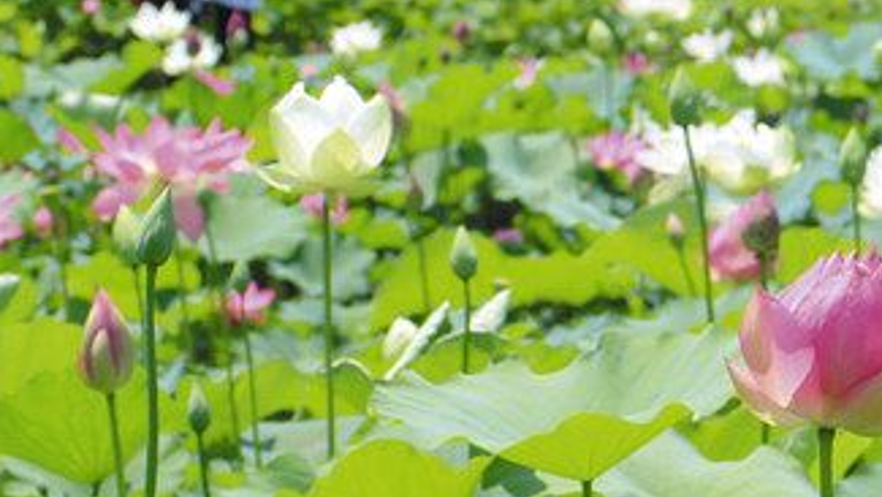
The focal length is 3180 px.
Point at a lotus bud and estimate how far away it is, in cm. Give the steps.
Position in the image: (107, 348)
Edge pixels: (104, 291), (107, 392)
Size in the image = sqrt((107 - 104)^2 + (392 - 291)^2) = 101 px
True size ≈ 8.9 cm
Distance = focal length * true size / size in the image = 3180 * 8.9 / 101 = 280.2 cm
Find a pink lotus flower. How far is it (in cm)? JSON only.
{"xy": [837, 348], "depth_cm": 250.0}
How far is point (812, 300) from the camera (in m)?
2.512
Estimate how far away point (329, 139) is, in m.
3.291
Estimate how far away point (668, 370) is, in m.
3.240
